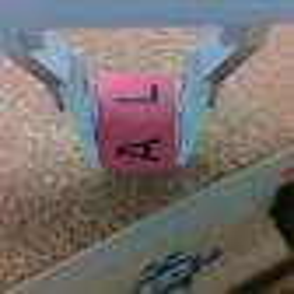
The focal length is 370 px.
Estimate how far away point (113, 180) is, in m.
0.20
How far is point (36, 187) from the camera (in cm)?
19.9
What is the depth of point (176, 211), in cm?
19.4
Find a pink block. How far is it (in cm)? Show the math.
Location: (138, 113)
Edge pixels: (136, 75), (136, 169)
Size in the image = 169 − 75 = 94 px
Real size ≈ 4.7 cm
Depth = focal length × real size / size in the image = 370 × 4.7 / 94 = 18.5 cm
